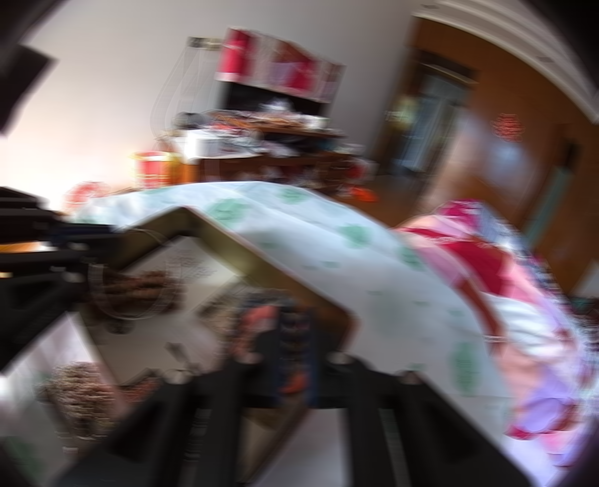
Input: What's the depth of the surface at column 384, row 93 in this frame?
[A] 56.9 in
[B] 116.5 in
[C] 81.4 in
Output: C
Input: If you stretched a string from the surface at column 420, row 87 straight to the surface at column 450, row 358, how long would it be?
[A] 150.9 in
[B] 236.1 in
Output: A
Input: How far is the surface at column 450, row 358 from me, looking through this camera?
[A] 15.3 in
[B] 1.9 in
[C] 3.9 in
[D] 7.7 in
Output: D
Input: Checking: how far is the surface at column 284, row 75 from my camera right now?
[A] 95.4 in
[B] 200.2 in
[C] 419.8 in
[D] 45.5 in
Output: D
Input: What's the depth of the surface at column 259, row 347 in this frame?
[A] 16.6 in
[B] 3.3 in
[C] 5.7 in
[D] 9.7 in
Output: B
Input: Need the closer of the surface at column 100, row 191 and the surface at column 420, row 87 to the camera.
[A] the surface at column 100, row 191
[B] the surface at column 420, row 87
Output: A
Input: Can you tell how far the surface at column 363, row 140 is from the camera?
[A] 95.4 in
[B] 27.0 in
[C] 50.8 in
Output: A
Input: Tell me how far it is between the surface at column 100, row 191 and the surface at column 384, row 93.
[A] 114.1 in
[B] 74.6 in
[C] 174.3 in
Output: A
